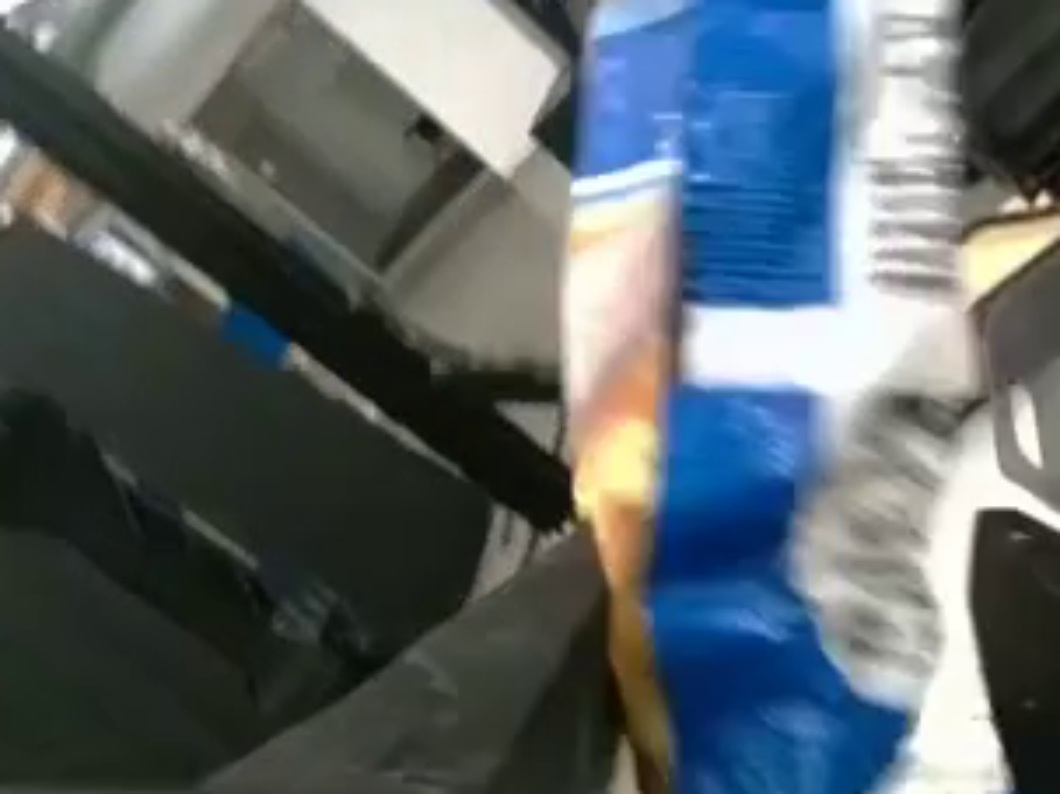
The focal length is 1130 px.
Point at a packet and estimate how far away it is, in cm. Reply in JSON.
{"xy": [771, 351], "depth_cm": 8.8}
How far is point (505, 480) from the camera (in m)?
0.671
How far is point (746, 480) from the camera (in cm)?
8.5
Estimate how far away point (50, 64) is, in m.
0.566
